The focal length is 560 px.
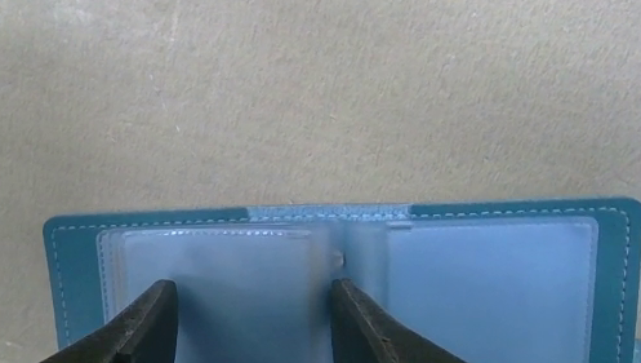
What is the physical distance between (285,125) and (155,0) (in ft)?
0.150

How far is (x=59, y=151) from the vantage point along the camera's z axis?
14.8cm

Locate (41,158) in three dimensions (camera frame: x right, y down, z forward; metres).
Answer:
(-0.077, -0.007, 0.148)

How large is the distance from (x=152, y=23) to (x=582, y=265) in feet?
0.424

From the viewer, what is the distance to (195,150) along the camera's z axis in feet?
0.488

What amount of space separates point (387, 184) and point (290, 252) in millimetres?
31

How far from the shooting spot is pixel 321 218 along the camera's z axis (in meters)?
0.152

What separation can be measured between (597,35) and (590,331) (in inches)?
3.04

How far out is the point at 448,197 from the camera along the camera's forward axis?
153mm

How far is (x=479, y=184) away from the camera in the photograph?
0.152 metres

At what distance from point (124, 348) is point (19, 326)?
0.088 meters

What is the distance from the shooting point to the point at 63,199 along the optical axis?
0.492ft

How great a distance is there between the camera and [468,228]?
15.3 centimetres

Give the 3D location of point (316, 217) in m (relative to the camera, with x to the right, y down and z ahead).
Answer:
(-0.001, 0.010, 0.152)

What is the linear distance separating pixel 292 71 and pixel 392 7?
1.14 inches

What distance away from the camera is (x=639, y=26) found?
14.7 centimetres

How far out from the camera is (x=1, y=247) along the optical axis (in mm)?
152

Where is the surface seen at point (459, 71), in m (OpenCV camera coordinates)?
(0.034, -0.027, 0.148)
